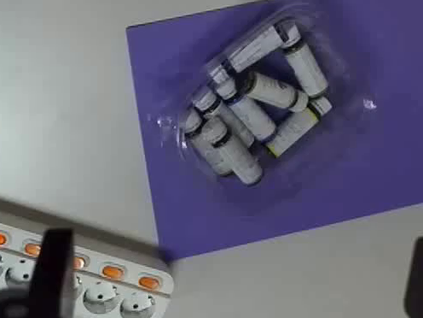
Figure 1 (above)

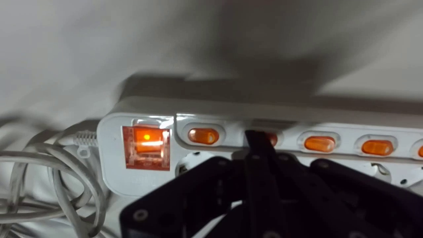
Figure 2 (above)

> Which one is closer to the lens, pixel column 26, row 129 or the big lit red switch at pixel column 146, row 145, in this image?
the big lit red switch at pixel column 146, row 145
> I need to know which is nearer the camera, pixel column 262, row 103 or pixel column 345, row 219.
pixel column 345, row 219
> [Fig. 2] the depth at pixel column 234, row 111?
16.8 centimeters
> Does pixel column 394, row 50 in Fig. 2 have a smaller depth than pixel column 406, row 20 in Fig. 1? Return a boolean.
true
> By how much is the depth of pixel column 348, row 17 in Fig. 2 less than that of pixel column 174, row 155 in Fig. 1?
47.2 centimeters
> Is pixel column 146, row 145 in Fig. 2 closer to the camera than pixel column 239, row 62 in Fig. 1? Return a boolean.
true
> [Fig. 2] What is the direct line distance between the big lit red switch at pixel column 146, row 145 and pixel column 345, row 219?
13.0 centimeters
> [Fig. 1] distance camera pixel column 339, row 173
70.9 centimeters
